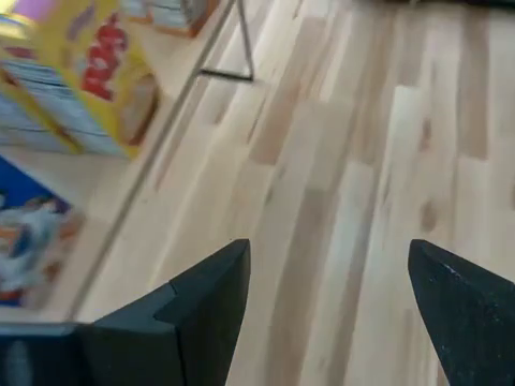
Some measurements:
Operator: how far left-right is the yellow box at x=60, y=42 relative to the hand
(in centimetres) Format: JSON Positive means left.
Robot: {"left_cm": 14.6}
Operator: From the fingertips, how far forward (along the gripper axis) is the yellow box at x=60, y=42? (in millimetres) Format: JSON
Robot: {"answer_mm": 112}
